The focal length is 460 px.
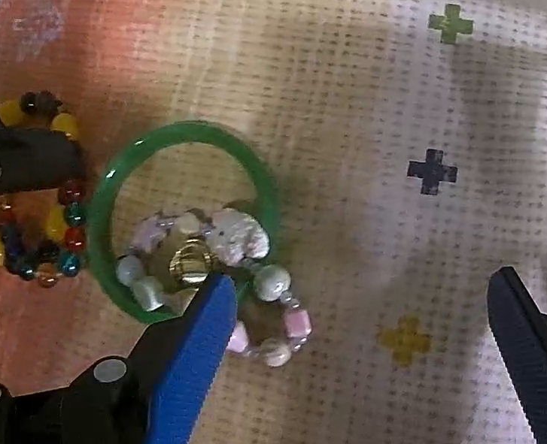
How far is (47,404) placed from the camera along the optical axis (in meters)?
0.081

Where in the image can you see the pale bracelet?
(265, 321)

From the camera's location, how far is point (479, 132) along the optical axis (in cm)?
14.2

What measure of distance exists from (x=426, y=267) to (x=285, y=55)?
9.3cm

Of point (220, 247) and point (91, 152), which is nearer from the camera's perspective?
point (220, 247)

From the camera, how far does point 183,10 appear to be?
0.572 feet

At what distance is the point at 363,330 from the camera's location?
0.450 ft

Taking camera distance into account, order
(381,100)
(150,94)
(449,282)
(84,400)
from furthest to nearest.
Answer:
(150,94) > (381,100) > (449,282) > (84,400)

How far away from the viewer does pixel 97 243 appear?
165 mm

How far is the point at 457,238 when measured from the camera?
138mm

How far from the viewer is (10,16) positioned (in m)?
0.200

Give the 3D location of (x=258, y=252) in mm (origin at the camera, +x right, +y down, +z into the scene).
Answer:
(-5, 9, 142)

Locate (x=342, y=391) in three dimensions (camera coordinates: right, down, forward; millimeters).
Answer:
(19, 52, 133)

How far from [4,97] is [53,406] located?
0.174m

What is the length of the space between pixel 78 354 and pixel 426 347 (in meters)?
0.121

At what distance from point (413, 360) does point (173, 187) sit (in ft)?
0.331

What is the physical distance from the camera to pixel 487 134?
0.464ft

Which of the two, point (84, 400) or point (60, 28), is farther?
point (60, 28)
